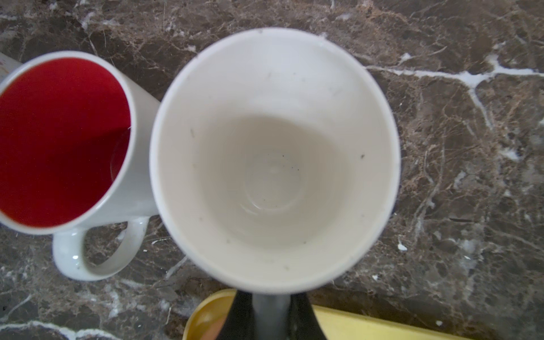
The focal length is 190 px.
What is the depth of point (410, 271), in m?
0.15
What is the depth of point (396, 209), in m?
0.16
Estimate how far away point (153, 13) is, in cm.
19.2
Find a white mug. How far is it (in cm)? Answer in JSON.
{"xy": [78, 114], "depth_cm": 12.2}
